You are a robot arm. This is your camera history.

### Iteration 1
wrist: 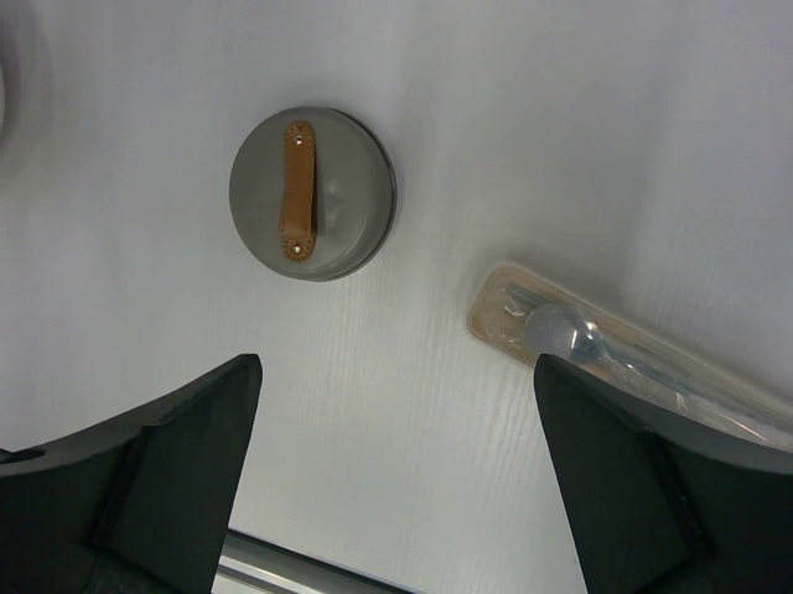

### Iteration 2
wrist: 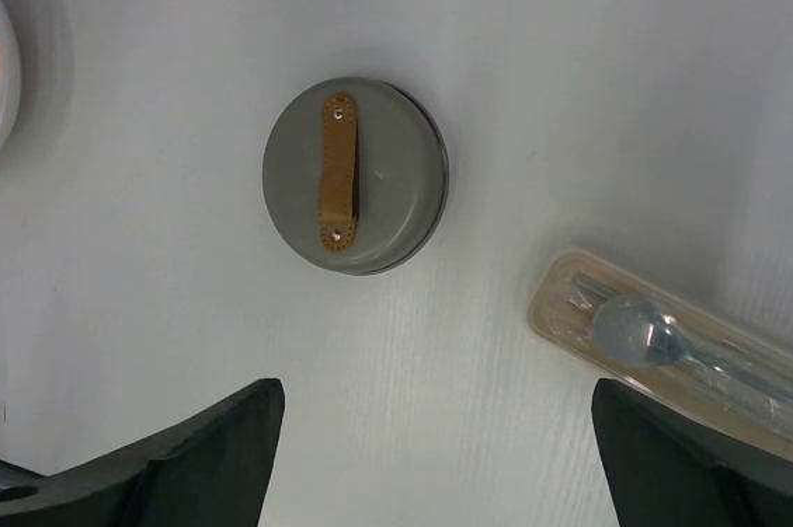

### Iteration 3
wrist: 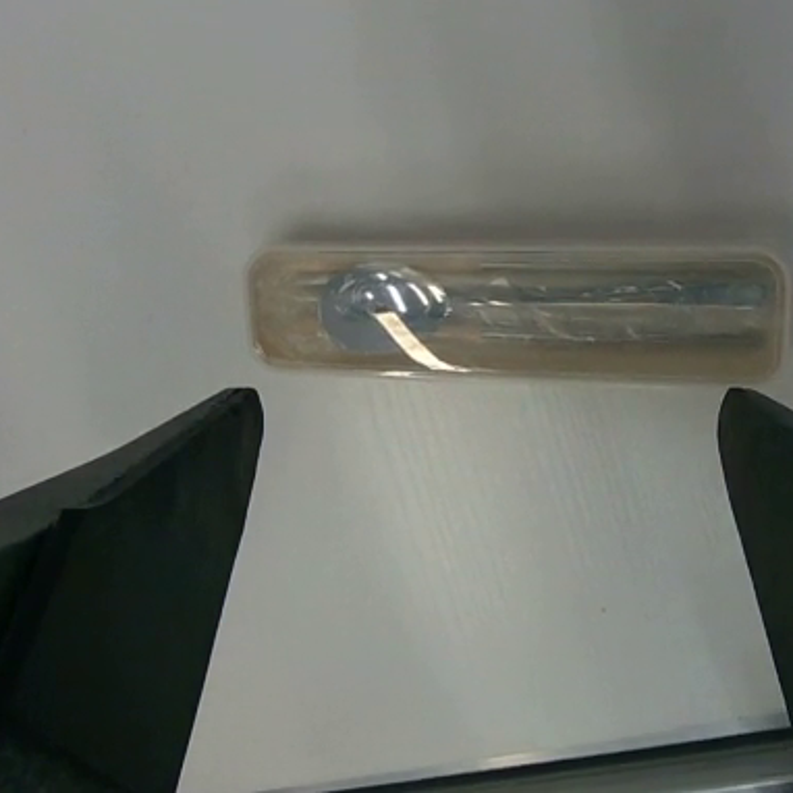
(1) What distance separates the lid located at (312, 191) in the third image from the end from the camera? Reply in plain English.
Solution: Somewhere near 28.3cm.
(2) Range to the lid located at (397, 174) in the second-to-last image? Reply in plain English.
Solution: Estimated at 28.7cm.
